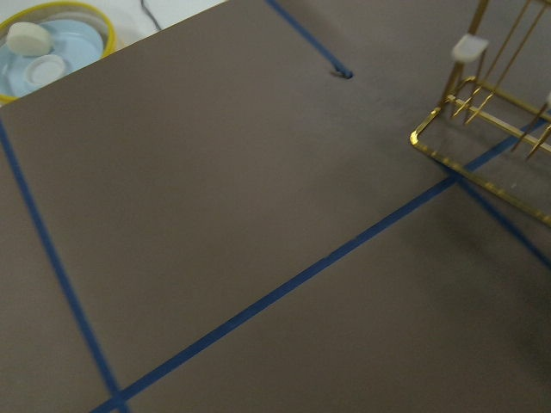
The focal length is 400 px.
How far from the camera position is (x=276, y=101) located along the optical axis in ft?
1.590

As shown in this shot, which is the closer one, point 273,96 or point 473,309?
point 473,309

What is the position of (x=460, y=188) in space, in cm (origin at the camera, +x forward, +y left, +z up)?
(41.6, -19.2, 2.0)

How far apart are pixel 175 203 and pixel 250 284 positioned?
0.125 m

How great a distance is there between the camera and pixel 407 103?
0.469 meters

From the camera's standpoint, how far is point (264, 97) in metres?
0.489

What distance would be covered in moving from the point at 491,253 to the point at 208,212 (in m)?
0.285

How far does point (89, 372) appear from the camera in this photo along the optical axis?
0.365m

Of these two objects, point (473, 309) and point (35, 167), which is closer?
point (473, 309)

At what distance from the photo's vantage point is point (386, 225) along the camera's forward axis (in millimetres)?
405

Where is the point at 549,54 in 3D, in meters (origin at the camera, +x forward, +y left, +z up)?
(0.488, -0.337, 0.189)

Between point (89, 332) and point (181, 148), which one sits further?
point (181, 148)

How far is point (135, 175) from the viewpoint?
45.5 centimetres

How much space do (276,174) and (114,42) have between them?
38.3 cm

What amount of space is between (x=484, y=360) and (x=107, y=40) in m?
0.681

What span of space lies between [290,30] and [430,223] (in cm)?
31.7

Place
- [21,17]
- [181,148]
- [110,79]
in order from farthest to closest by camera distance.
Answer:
[21,17] > [110,79] > [181,148]

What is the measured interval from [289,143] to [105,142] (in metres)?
0.221

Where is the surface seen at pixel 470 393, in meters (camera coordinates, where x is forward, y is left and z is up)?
(0.334, -0.164, -0.156)

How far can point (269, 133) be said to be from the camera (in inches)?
18.32

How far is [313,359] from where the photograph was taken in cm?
35.5

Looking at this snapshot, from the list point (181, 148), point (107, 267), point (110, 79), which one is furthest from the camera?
point (110, 79)

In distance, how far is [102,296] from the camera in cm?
39.6
